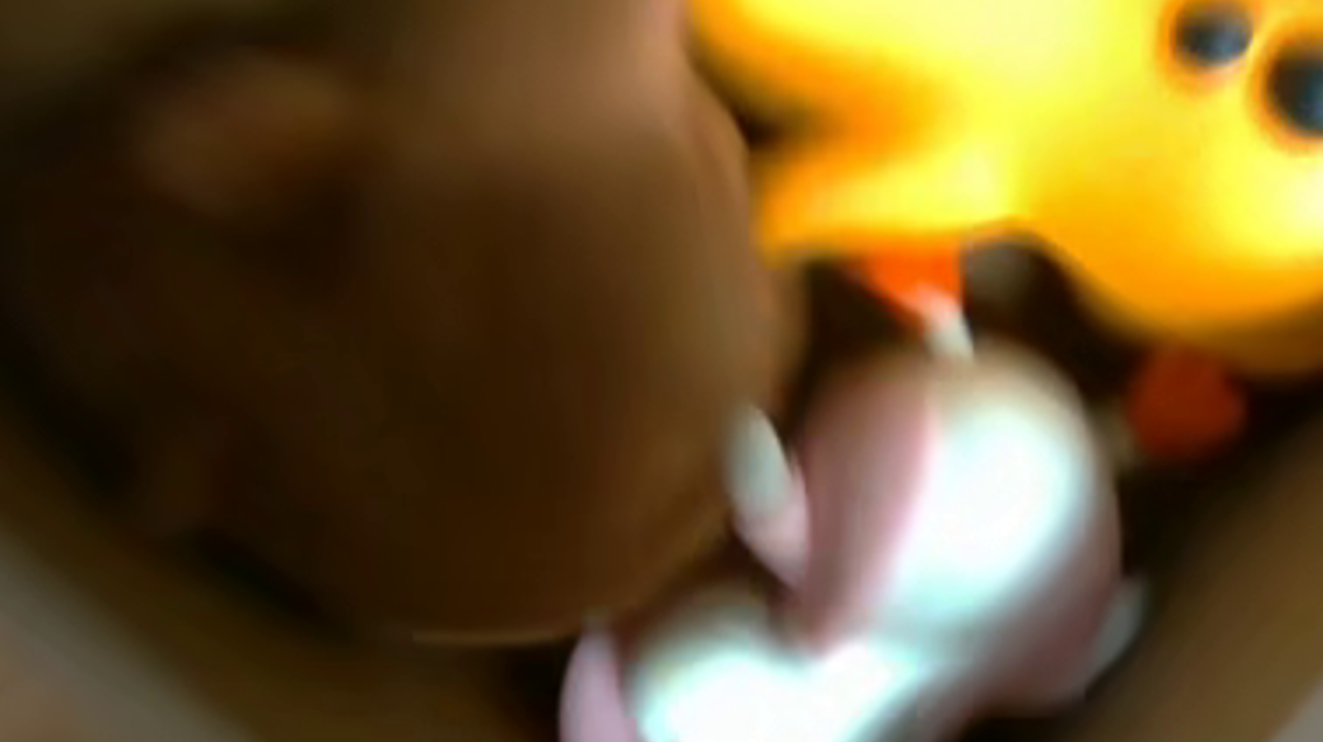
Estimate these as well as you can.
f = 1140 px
**Would the brown plush at pixel (386, 288) be in the half of this photo touching the neighbouring image if the neighbour went on the left?**
Yes

**Were this image turned on its side clockwise, would the brown plush at pixel (386, 288) be shown below or above the yellow toy at pixel (1079, 61)?**
Above

**If detections are sorted by top-left-origin y in descending order, which comes first, the yellow toy at pixel (1079, 61) or the brown plush at pixel (386, 288)?**
The brown plush

